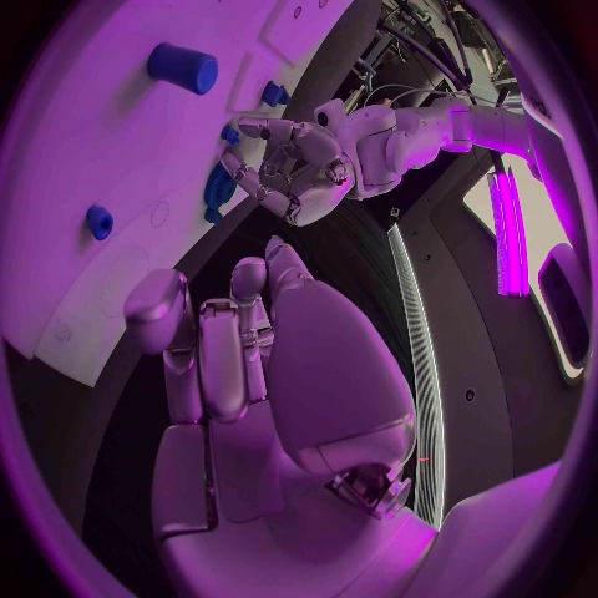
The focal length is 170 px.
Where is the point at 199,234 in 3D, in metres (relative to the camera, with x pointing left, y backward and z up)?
(0.144, -0.226, 0.078)

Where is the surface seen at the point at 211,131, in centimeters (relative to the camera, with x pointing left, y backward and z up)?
(8.1, -12.1, 13.0)

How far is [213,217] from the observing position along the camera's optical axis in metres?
0.212

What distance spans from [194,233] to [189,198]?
0.200ft

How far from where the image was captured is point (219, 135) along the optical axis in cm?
13.7

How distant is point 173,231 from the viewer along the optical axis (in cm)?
15.7

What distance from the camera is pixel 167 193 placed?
4.58 inches

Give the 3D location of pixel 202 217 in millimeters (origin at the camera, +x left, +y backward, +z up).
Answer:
(130, -207, 92)

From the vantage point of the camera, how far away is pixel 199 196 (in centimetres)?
17.2

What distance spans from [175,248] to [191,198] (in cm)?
5.5

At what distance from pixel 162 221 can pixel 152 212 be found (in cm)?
2.0

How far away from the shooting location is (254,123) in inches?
5.55

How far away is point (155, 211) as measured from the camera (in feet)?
0.366

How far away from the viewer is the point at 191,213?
0.174m

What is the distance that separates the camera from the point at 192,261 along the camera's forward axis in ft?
0.823
